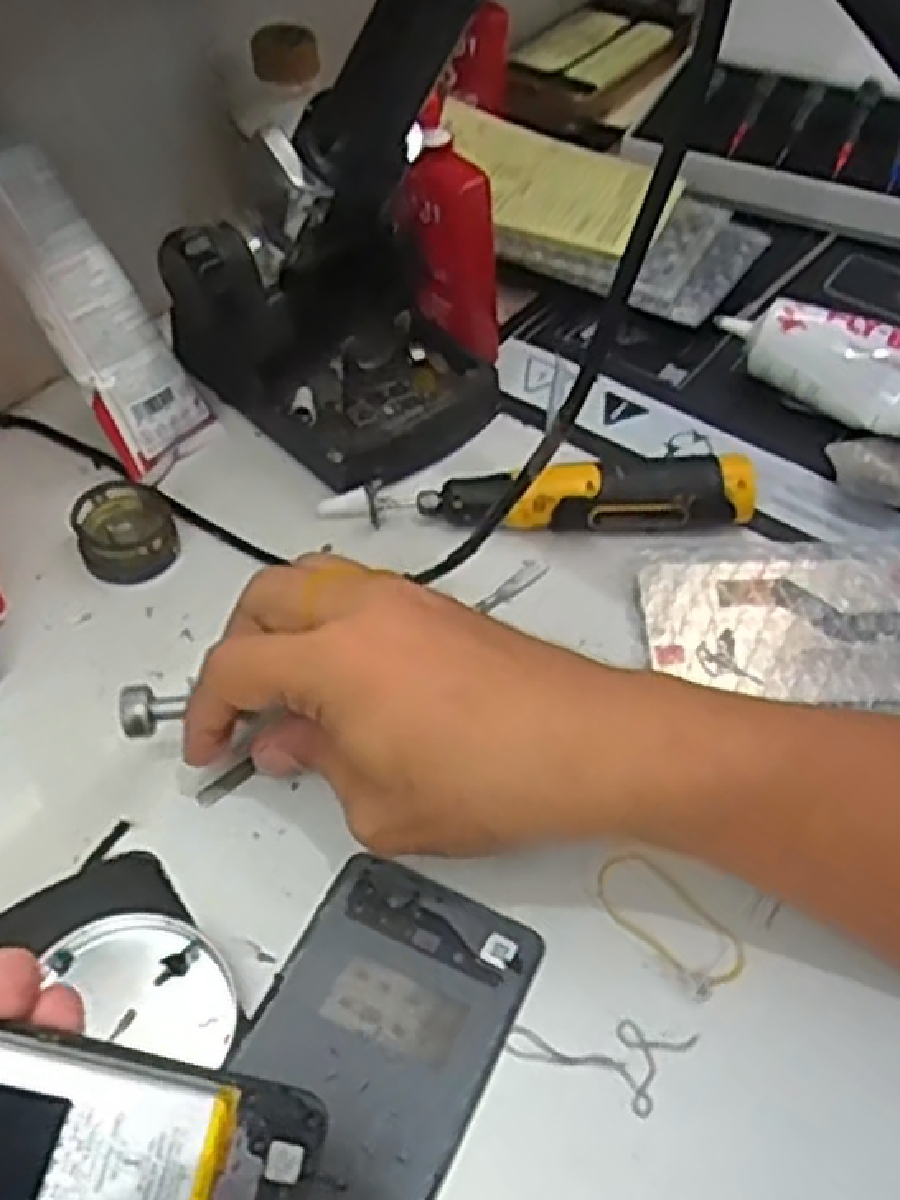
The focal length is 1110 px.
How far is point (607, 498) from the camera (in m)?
0.467
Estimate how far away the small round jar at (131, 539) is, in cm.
45.9
